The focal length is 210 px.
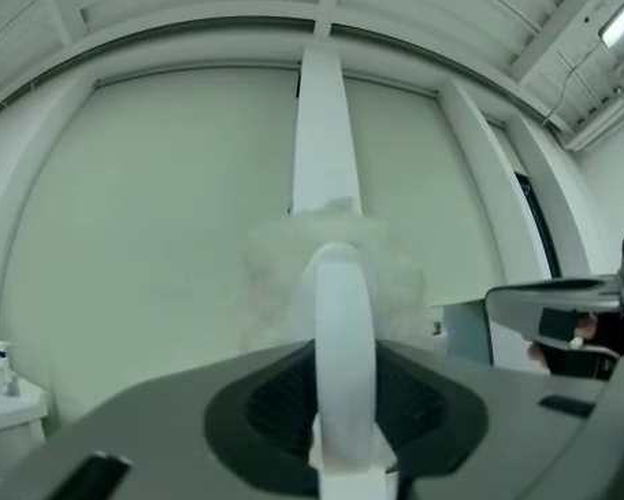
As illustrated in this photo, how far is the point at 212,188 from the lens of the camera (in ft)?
2.407

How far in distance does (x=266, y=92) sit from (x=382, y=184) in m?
0.792

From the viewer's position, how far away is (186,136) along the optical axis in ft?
2.608

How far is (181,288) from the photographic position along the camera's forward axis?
0.617 m

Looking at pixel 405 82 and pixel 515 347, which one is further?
pixel 405 82

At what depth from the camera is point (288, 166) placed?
2.642 feet

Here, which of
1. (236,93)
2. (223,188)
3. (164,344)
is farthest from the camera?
(236,93)

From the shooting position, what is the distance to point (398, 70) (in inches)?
39.79

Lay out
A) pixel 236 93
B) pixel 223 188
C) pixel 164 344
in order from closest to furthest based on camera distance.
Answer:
1. pixel 164 344
2. pixel 223 188
3. pixel 236 93

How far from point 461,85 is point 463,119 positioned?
0.473m

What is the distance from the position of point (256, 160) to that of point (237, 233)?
1.037 ft

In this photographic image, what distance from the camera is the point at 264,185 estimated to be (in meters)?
0.763

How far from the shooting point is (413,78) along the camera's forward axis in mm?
1047

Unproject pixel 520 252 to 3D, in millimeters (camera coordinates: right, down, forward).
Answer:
(916, 26, 647)

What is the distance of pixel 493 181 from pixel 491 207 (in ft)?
0.449

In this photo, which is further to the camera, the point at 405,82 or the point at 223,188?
the point at 405,82

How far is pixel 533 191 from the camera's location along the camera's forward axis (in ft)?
3.400

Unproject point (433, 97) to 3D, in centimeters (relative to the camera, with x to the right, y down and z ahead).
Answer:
(84.1, -110.4, 111.1)

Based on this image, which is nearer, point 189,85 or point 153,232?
point 153,232

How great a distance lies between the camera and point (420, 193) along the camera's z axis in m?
0.815

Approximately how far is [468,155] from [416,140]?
1.117ft

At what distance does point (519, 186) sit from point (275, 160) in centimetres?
116.1

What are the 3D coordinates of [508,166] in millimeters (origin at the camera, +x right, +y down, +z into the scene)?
(982, -422, 720)
